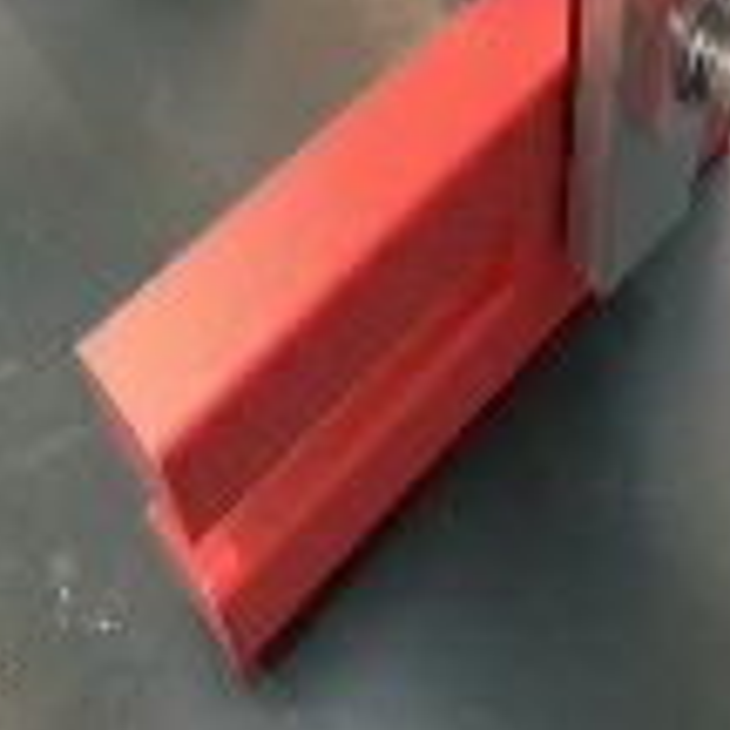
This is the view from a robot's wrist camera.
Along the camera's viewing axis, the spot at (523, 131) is 13 cm out.
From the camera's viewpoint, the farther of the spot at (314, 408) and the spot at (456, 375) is the spot at (456, 375).
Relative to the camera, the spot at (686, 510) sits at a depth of 14 cm.
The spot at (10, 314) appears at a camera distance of 17 cm.
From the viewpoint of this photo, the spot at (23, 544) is 16 cm away.
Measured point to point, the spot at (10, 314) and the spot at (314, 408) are 7 cm apart.
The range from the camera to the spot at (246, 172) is 18 cm.
